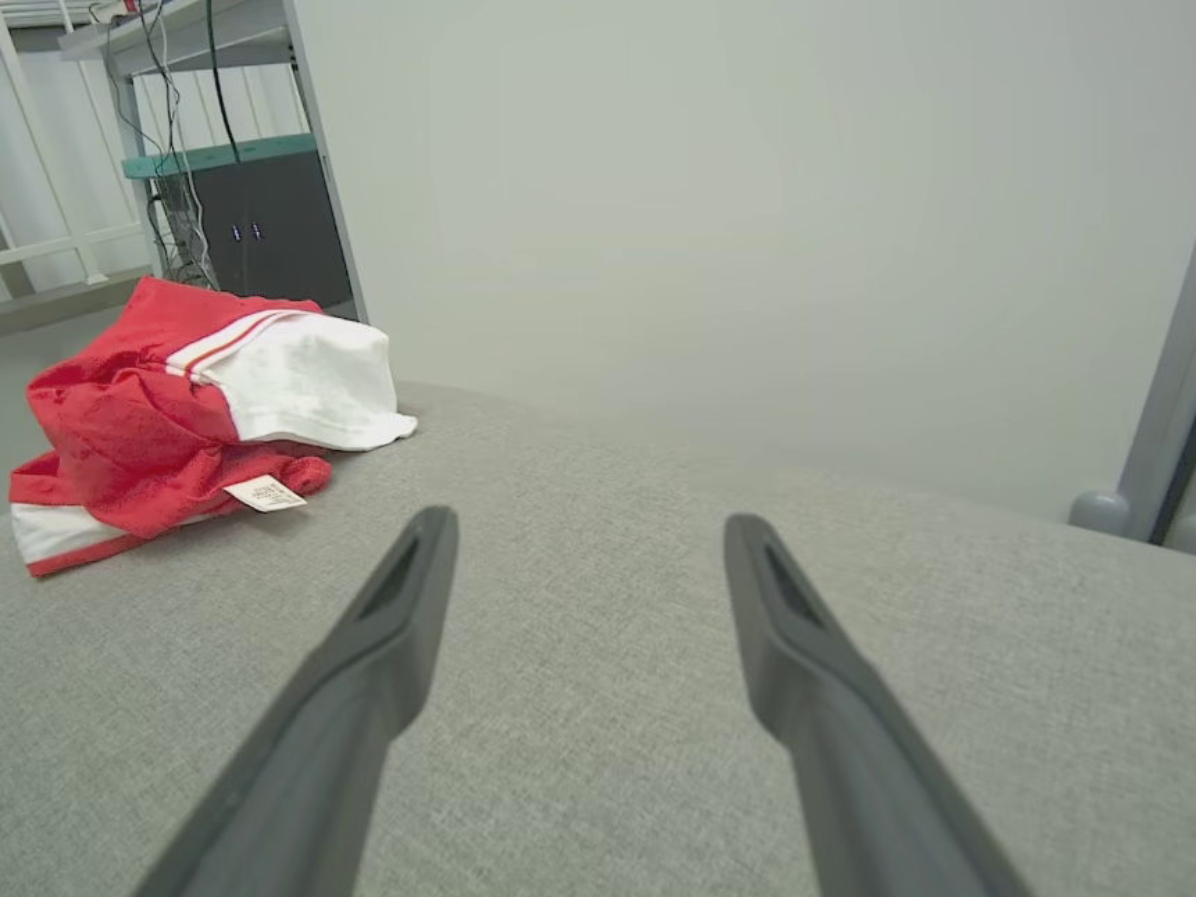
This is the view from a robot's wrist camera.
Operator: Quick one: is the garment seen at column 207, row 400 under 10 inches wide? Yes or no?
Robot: Yes
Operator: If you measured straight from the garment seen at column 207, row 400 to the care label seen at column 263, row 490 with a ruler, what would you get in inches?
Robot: About 2.1 inches
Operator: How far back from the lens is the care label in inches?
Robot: About 13.4 inches
